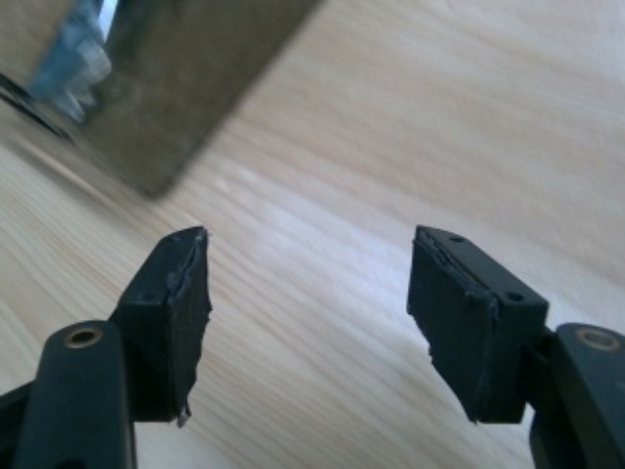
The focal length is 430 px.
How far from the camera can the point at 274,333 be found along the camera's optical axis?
163 millimetres

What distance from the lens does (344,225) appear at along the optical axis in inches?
6.89

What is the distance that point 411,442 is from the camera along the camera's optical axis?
13.9cm

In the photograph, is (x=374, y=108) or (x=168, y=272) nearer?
(x=168, y=272)

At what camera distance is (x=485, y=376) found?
0.075 m

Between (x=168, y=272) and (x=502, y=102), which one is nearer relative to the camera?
(x=168, y=272)

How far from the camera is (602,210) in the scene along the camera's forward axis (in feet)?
0.516

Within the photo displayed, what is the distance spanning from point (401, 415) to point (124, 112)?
15.3cm

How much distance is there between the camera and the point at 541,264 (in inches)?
6.05

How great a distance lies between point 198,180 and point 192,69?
5.0 cm

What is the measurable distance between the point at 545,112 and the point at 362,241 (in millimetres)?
89

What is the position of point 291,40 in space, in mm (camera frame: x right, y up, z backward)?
(-11, 103, -224)

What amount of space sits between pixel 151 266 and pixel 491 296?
6.1 centimetres

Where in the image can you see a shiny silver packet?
(75, 53)

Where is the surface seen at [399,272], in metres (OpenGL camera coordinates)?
(0.032, -0.014, -0.163)

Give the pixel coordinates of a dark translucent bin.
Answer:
[182,88]

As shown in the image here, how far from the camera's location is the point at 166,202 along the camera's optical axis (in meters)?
0.200

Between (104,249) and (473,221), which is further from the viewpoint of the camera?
(104,249)

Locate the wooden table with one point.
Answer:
(463, 126)

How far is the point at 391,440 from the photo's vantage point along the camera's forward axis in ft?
0.462
